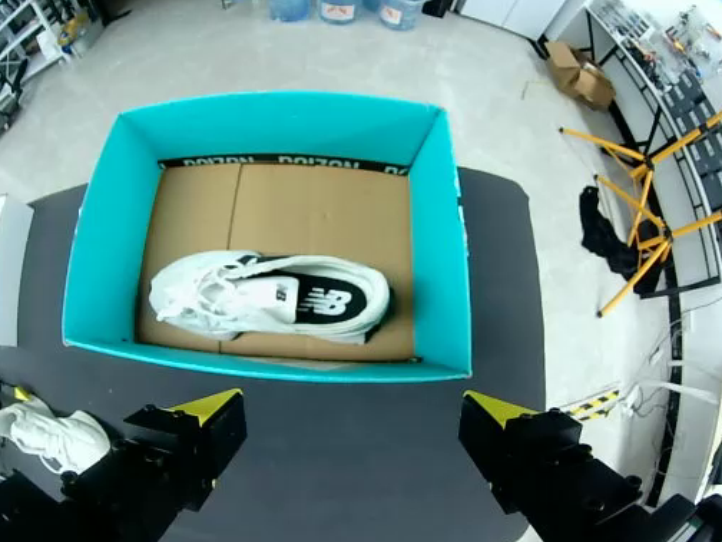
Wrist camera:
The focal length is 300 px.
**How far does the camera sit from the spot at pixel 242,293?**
29.2 centimetres

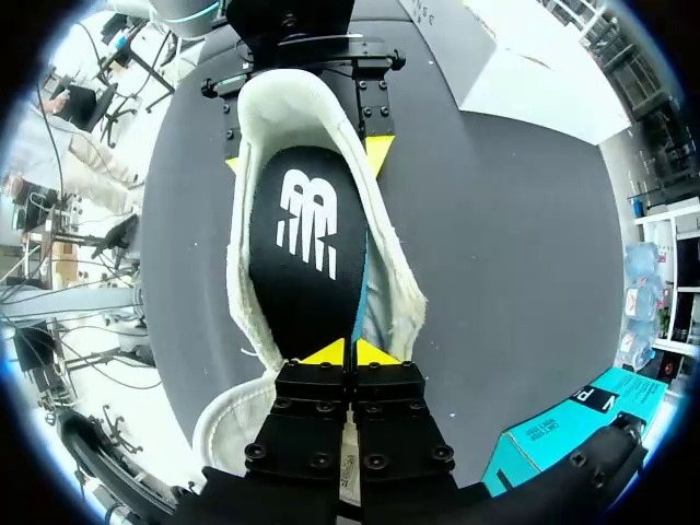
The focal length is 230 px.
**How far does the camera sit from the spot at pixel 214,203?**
19.7 centimetres

